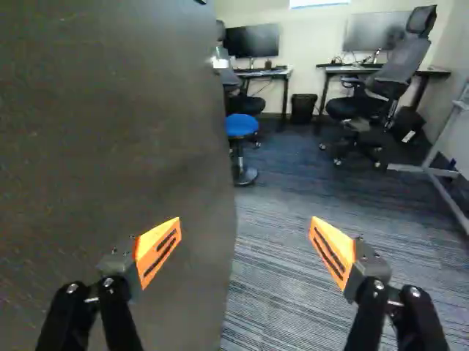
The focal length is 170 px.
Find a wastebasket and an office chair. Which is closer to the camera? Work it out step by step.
Wastebasket: pixel (303, 108), depth ≈ 262.6 cm
Office chair: pixel (393, 70), depth ≈ 145.2 cm
Depths: 145.2 < 262.6
Closer: office chair
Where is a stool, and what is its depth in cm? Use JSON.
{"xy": [242, 126], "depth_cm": 134.8}
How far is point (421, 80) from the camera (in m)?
2.064
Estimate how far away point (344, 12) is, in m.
2.001
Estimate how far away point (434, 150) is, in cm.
139.4
